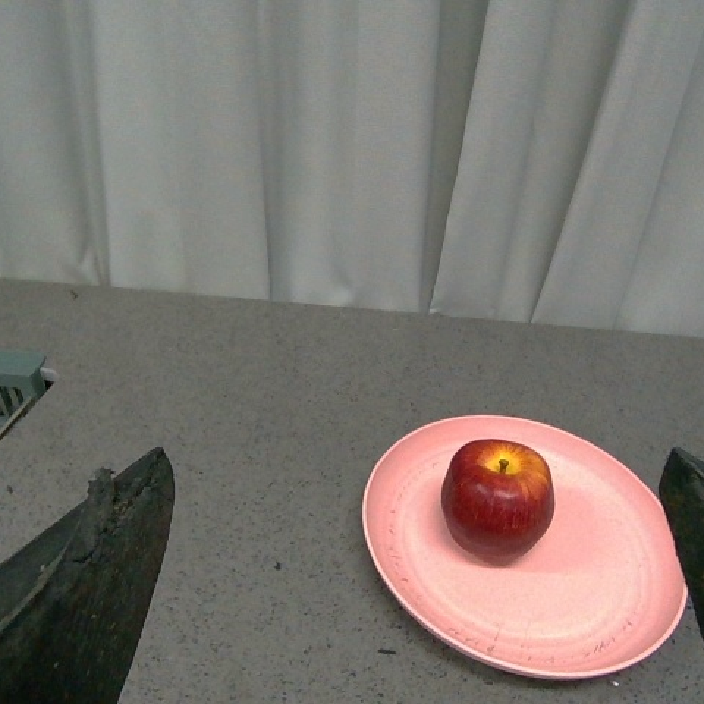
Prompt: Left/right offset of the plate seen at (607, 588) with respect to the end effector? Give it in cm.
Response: 16.3 cm to the right

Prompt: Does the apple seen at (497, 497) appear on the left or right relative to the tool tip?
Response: right

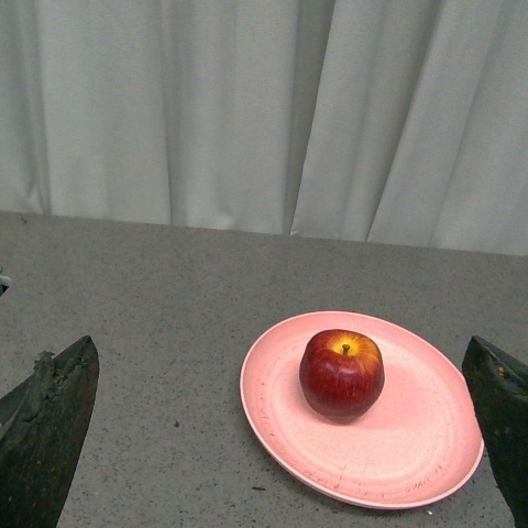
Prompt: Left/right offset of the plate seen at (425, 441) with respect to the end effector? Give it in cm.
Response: 16.4 cm to the right

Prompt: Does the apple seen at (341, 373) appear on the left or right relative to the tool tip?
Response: right

